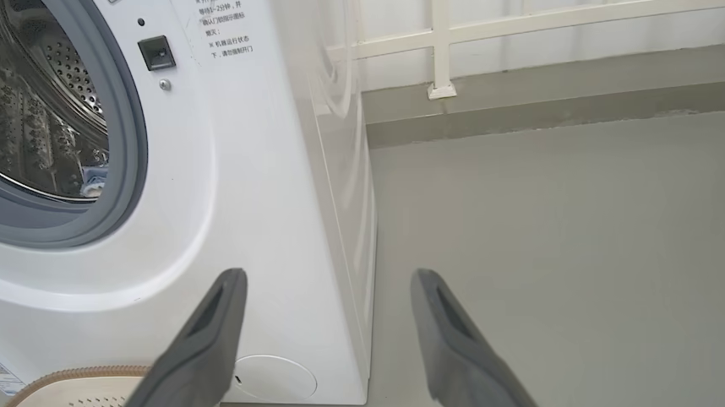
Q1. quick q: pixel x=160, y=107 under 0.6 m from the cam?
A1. Yes

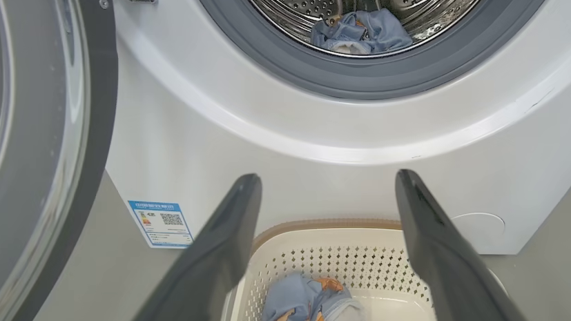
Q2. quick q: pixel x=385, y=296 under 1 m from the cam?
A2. Yes

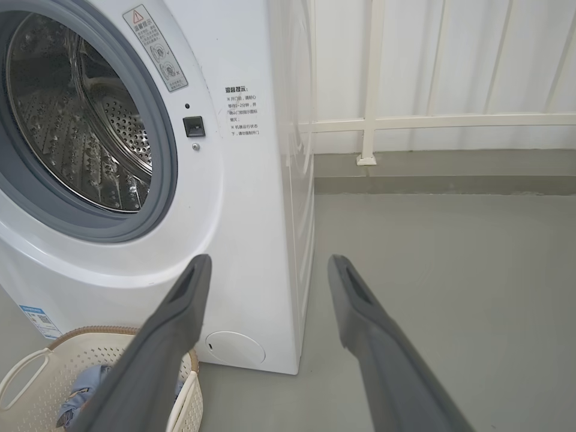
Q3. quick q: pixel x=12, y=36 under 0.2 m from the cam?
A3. No

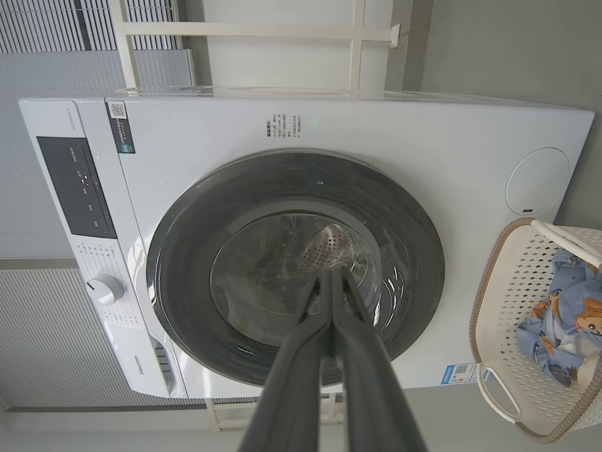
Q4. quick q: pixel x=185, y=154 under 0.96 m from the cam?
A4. Yes

